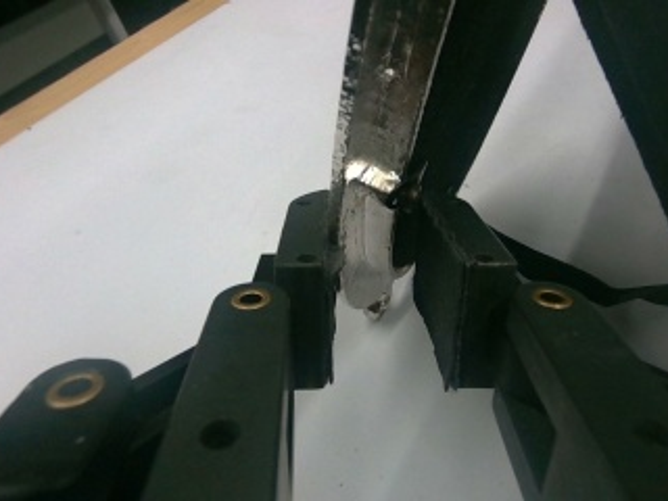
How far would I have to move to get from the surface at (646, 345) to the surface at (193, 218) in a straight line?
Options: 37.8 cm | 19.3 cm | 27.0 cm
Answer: 19.3 cm
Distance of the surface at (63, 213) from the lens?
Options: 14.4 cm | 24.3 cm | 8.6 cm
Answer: 24.3 cm
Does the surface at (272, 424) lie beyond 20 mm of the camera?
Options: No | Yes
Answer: Yes
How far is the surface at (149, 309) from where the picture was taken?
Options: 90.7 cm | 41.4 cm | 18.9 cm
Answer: 18.9 cm
